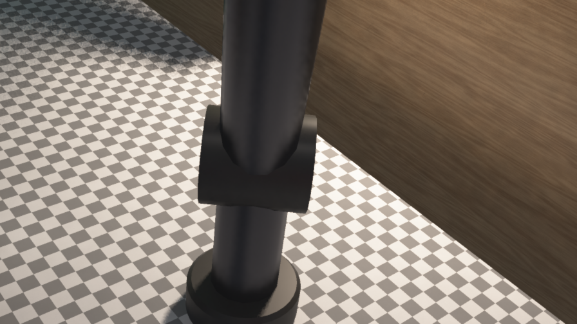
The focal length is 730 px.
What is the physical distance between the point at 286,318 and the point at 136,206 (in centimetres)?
22.1

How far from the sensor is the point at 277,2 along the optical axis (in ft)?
1.246

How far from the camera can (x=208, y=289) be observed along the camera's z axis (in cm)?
62.2

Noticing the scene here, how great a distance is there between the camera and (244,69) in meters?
0.433

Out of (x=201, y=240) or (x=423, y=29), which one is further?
(x=423, y=29)

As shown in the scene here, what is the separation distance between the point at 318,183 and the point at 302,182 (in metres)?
0.290

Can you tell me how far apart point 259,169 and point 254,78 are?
0.333 feet

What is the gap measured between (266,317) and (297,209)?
11.0cm

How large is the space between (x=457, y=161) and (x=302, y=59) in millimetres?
523

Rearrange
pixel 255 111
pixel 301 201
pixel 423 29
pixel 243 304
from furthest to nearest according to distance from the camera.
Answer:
pixel 423 29 > pixel 243 304 > pixel 301 201 > pixel 255 111

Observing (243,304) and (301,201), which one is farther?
(243,304)

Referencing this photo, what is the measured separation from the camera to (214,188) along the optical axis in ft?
1.749

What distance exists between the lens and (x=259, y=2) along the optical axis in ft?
1.256

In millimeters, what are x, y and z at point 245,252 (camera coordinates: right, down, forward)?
(-34, 72, 581)

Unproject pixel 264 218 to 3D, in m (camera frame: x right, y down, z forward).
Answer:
(-0.018, 0.044, 0.563)

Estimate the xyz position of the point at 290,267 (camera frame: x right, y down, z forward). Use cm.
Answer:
(0.1, 9.5, 65.5)

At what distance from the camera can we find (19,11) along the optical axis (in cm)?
107.8

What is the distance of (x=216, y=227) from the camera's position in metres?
0.590

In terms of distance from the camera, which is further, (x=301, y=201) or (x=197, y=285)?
(x=197, y=285)

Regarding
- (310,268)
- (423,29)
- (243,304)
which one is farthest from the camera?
(423,29)

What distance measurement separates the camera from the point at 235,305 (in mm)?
611

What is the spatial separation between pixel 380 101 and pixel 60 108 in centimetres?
41.2

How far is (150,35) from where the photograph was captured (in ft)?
3.488
